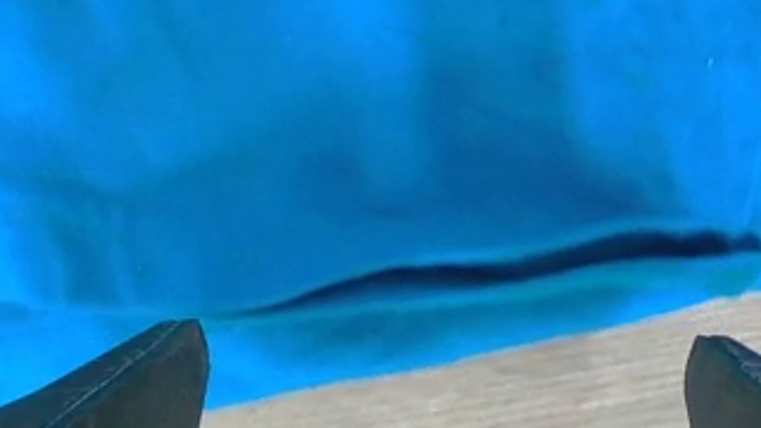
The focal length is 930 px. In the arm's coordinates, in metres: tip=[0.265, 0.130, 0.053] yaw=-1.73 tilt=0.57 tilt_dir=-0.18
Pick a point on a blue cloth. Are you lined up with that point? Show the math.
Blue cloth: at (367, 22)
Where the gripper would land: (440, 310)
Offset right in the image ≈ -0.013 m
Offset up in the image ≈ 0.050 m
Image right, in the arm's axes = (cos(yaw), sin(yaw)) = (cos(-1.73), sin(-1.73)) = (-0.159, -0.987)
Image up, in the arm's axes = (-sin(yaw), cos(yaw)) = (0.987, -0.159)
Move = offset right · image right + offset up · image up = -0.013 · (-0.159, -0.987) + 0.050 · (0.987, -0.159) = (0.051, 0.005) m
Target = tip + move = (0.265, 0.130) + (0.051, 0.005) = (0.316, 0.135) m
Length of the move = √(0.051² + 0.005²) = 0.051 m
Lined up (within 0.02 m)? 0.051 ≥ 0.02, so no
